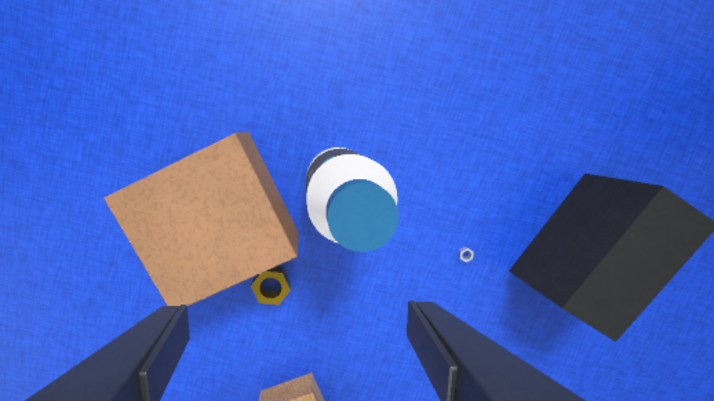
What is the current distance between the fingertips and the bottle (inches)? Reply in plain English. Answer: Looks like 2.5 inches.
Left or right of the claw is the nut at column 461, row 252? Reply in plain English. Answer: Should be right.
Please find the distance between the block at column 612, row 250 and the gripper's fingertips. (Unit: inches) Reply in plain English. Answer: The block at column 612, row 250 is 8.5 inches away.
